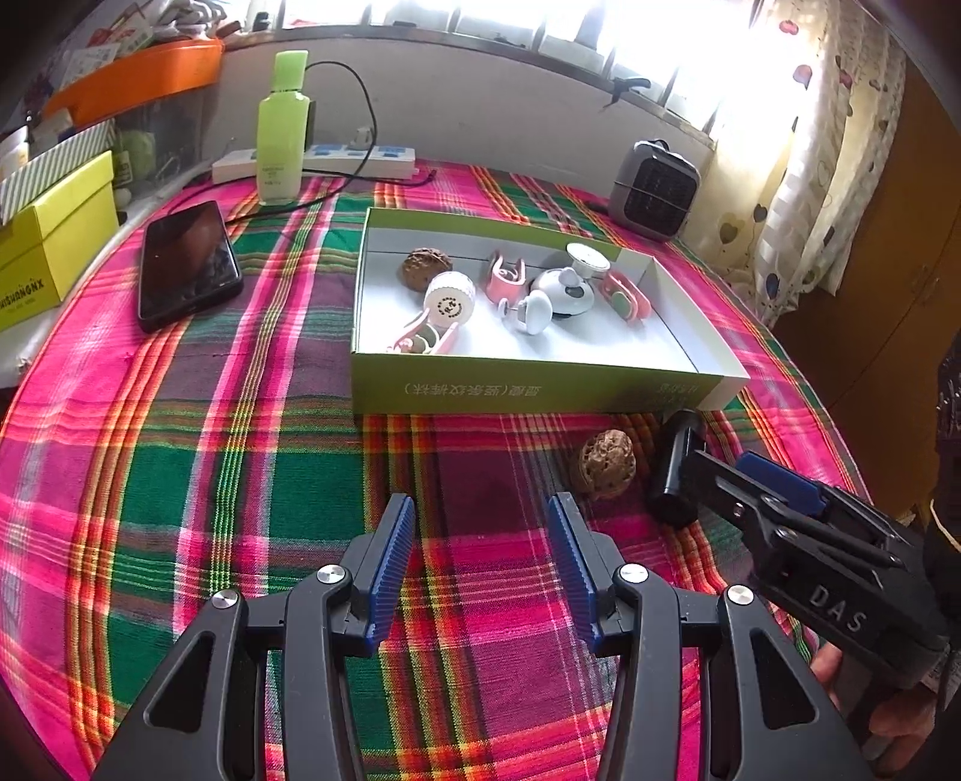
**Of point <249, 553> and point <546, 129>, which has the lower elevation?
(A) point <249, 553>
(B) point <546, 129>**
A

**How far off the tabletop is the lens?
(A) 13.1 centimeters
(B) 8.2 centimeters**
A

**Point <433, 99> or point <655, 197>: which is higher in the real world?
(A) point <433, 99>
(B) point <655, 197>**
A

